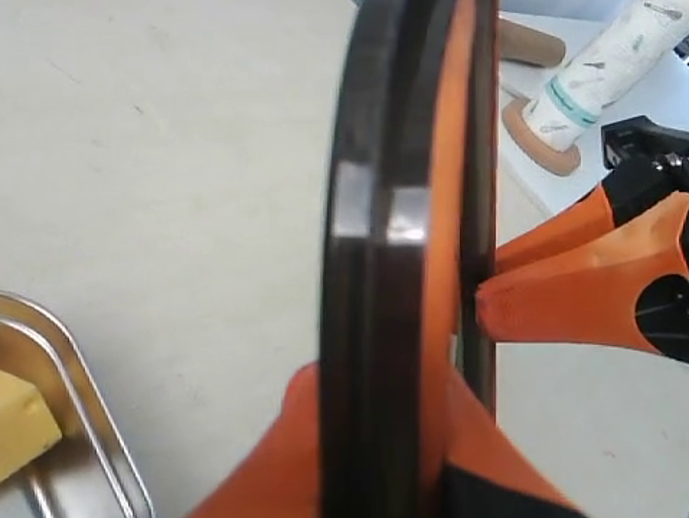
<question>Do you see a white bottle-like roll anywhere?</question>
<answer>Yep.</answer>
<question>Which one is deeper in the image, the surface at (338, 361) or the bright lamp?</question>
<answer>I can't answer that: there isn't a bright lamp in the photo.</answer>
